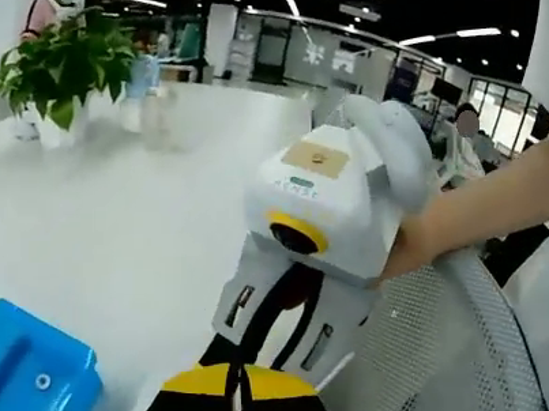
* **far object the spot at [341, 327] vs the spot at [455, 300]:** The spot at [455, 300]
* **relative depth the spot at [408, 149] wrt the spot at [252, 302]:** -54 mm
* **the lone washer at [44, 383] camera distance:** 149 mm
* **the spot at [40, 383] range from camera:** 147 mm
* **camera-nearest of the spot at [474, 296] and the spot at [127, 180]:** The spot at [474, 296]
